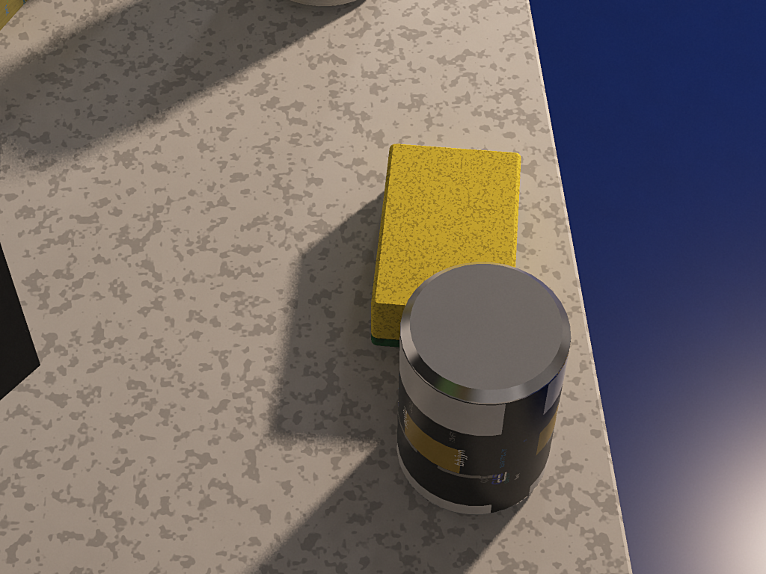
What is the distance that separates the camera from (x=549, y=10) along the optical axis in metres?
2.20

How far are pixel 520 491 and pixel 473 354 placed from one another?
9.9 cm

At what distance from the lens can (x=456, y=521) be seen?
0.72 metres

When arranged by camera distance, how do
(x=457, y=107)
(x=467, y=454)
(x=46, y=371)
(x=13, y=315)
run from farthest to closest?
(x=457, y=107) > (x=46, y=371) > (x=467, y=454) > (x=13, y=315)

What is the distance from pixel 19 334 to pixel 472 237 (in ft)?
0.80

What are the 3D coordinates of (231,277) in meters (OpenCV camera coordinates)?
(-0.080, -0.005, 0.799)

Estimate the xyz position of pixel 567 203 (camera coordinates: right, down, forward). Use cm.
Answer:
(24.3, -11.0, 198.6)

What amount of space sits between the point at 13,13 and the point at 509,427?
1.455ft

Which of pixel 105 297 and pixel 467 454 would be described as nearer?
pixel 467 454

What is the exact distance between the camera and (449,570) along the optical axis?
2.301 ft

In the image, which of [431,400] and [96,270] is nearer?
[431,400]

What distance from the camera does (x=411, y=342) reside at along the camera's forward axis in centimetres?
64.4

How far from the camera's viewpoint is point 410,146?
806 millimetres

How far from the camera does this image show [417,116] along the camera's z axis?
2.845 ft

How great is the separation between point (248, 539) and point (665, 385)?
1184mm

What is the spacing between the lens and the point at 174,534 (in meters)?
0.71

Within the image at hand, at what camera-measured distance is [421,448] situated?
0.68m
